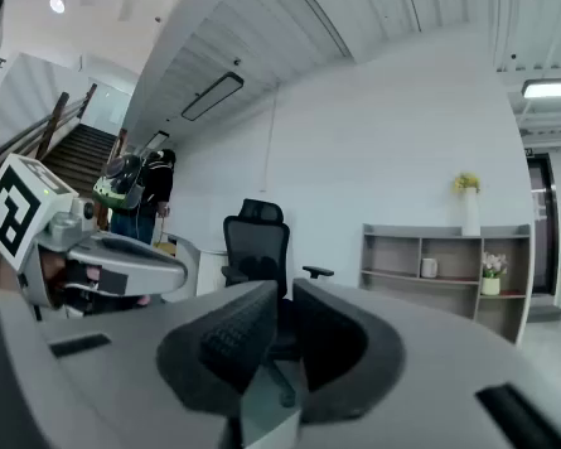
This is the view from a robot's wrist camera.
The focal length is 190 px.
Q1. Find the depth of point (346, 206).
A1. about 1.27 m

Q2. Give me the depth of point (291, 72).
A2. about 1.65 m

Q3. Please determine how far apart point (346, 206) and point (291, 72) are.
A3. about 1.60 m

